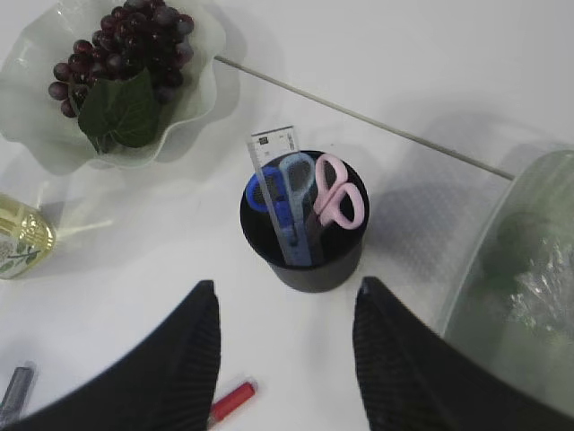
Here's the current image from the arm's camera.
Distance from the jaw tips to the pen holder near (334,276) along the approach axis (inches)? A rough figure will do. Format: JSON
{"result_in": 6}
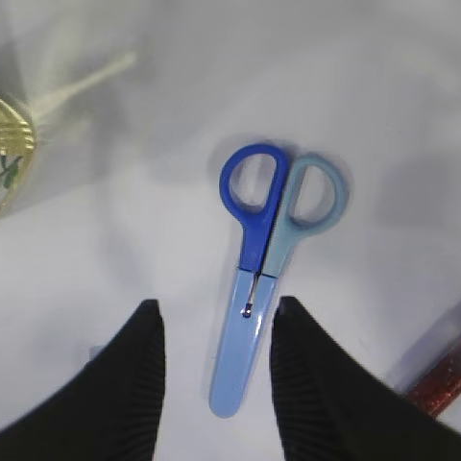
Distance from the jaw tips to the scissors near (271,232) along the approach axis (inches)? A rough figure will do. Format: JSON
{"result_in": 3}
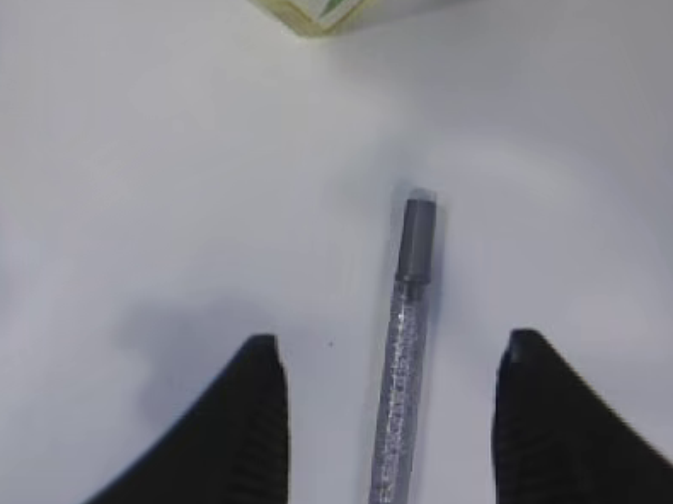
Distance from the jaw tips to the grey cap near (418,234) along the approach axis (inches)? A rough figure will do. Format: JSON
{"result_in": 7}
